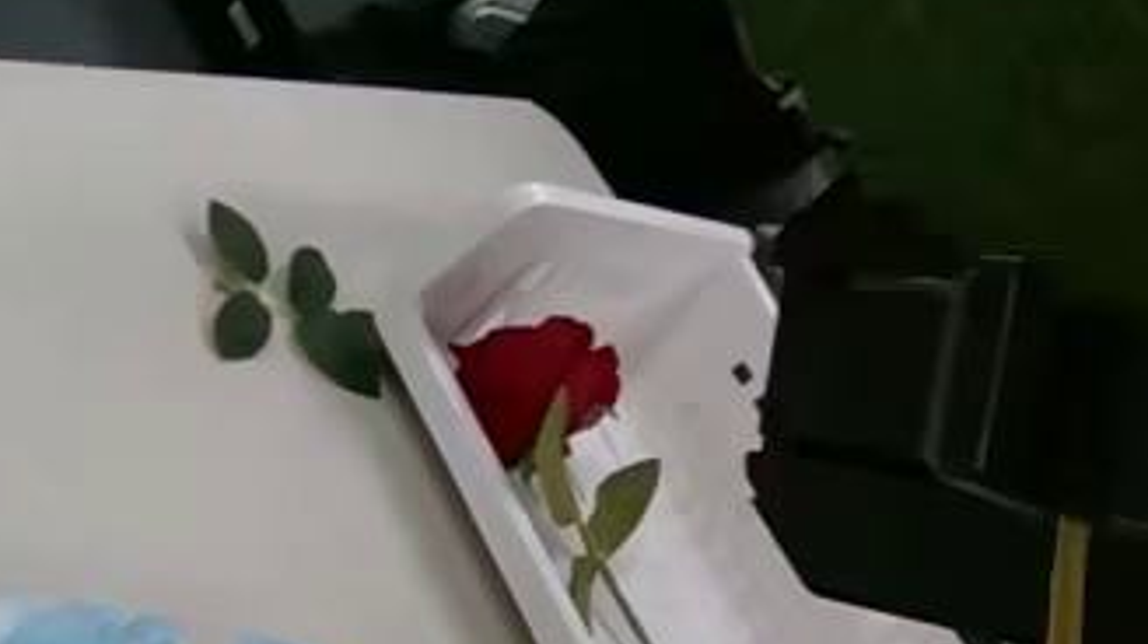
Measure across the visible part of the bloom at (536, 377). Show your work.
Physical span ≈ 7.2 cm
Endpoints: (473, 412), (596, 345)
Apparent span = √((596 - 473)² + (412 - 345)²) = 140 px
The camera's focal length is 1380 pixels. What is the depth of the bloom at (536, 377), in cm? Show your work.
Depth = focal length · physical span / apparent span = 1380 · 7.2 / 140 = 71.0 cm
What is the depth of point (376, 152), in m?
0.85
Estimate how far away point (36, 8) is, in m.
2.02
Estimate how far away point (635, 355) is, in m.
0.89
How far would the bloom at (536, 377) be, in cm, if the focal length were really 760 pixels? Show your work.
Depth = focal length · physical span / apparent span = 760 · 7.2 / 140 = 39.1 cm
